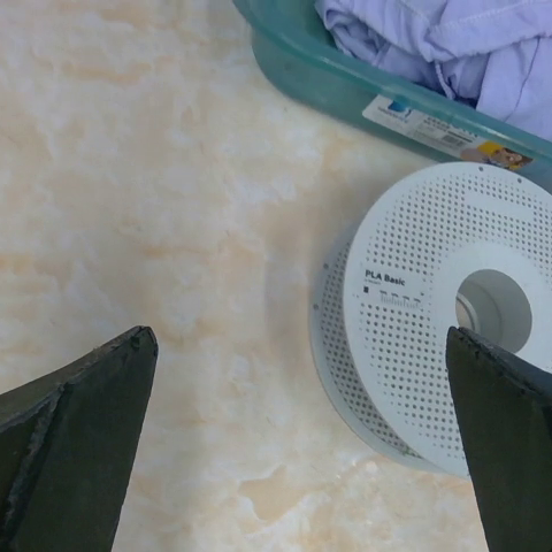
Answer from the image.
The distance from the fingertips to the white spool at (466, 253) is 7.4 inches.
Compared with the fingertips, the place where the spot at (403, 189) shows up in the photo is higher.
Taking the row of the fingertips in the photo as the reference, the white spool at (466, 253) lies above it.
